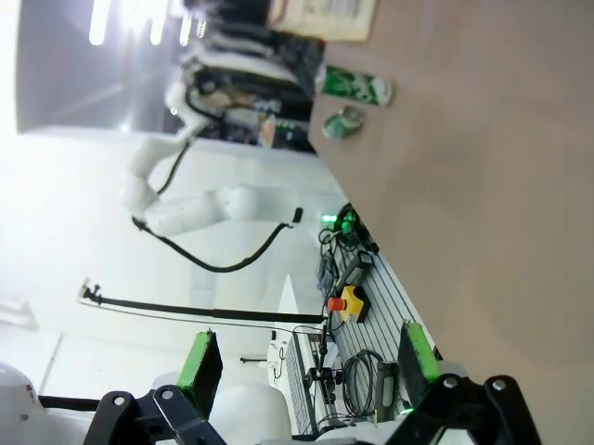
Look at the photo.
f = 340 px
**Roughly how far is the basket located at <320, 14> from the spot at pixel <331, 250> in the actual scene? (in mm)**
752 mm.

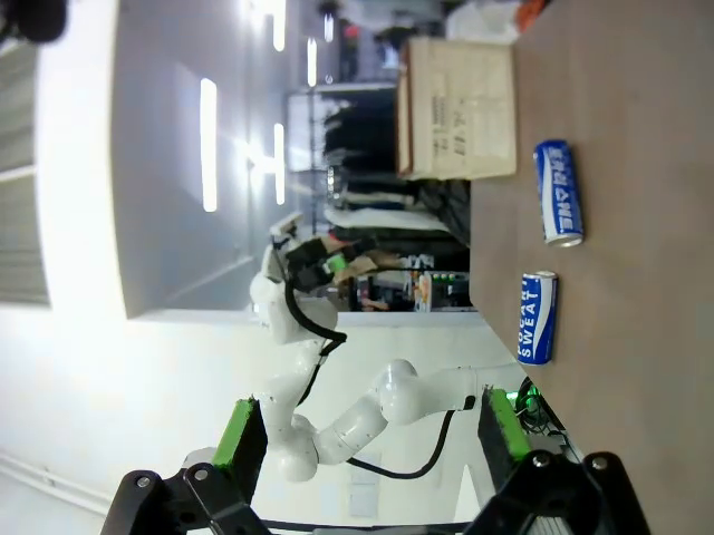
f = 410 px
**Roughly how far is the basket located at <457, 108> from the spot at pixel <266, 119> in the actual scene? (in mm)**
3447 mm.

